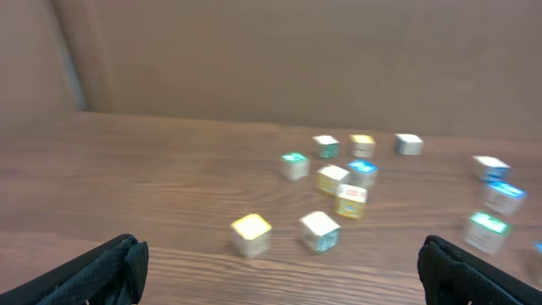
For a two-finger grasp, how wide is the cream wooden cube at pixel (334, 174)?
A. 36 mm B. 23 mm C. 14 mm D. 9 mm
A
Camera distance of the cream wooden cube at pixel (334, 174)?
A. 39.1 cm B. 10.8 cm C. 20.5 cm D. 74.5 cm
A
